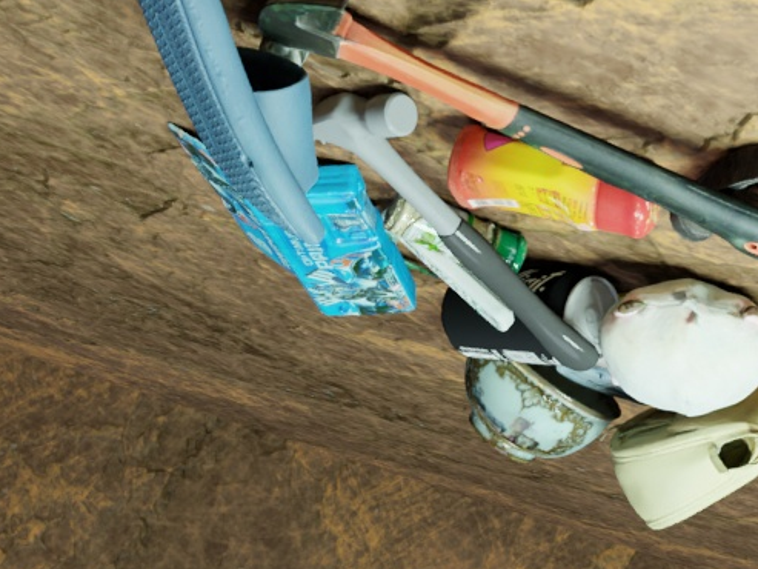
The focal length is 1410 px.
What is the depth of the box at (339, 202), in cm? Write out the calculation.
Edge pixels: (169, 126), (415, 307)
True size ≈ 25.7 cm
Size in the image = √((415 - 169)² + (307 - 126)²) = 305 px
Distance from the camera = focal length · true size / size in the image = 1410 · 25.7 / 305 = 118.8 cm
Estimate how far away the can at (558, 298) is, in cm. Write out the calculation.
Edge pixels: (441, 300), (602, 321)
True size ≈ 13.6 cm
Size in the image = √((602 - 441)² + (321 - 300)²) = 162 px
Distance from the camera = focal length · true size / size in the image = 1410 · 13.6 / 162 = 118.4 cm
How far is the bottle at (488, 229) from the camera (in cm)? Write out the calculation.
Edge pixels: (384, 224), (526, 255)
True size ≈ 11.3 cm
Size in the image = √((526 - 384)² + (255 - 224)²) = 145 px
Distance from the camera = focal length · true size / size in the image = 1410 · 11.3 / 145 = 109.9 cm
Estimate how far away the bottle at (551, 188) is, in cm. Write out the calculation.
Edge pixels: (450, 151), (649, 233)
True size ≈ 13.8 cm
Size in the image = √((649 - 450)² + (233 - 151)²) = 215 px
Distance from the camera = focal length · true size / size in the image = 1410 · 13.8 / 215 = 90.5 cm
